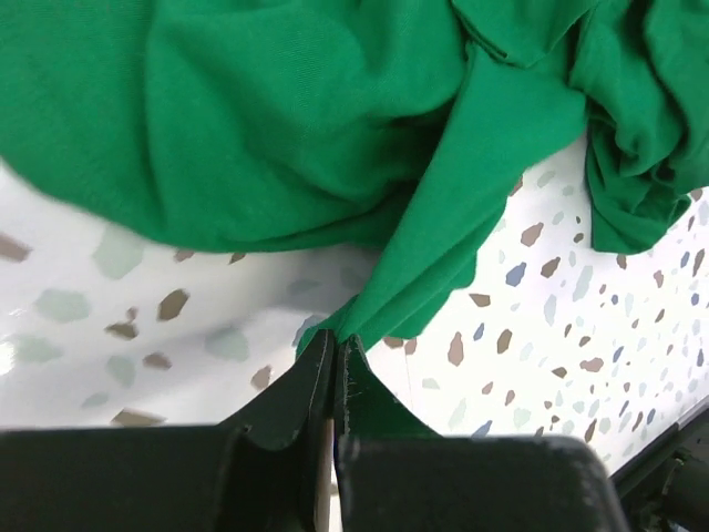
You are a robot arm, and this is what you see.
Operator: What is the depth value of the speckled terrazzo table near (576,333), in centimetres? A rough figure will do.
Robot: 31cm
Operator: What's the camera's distance to pixel (569,185), in centimetres? A rough figure will do.
Robot: 27cm
Operator: Looking at this photo, what's the depth of pixel (187,334), in centimetres? A rough figure will do.
Robot: 17cm
Operator: Tell me the distance between the speckled terrazzo table near (576,333) and pixel (73,105). Answer in centimetres. A rough figure will do.
Robot: 31cm
